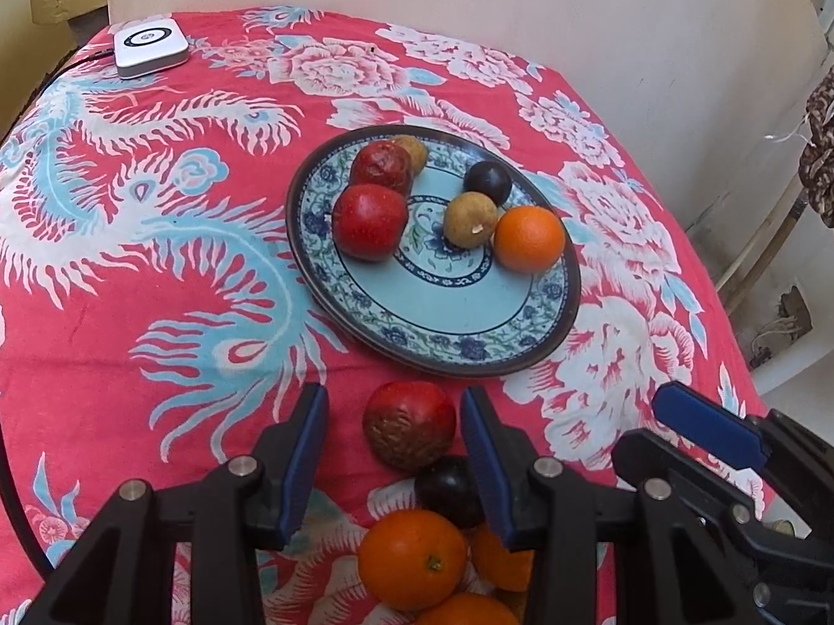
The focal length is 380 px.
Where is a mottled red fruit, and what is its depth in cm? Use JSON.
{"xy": [411, 423], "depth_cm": 11.0}
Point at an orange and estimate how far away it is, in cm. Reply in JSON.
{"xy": [530, 237], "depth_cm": 15.9}
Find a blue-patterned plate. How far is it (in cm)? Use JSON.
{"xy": [439, 307], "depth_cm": 16.2}
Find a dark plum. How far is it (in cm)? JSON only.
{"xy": [448, 484], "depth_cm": 10.9}
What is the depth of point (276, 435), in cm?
9.1
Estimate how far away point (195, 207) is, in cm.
15.8
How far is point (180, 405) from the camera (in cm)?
11.5
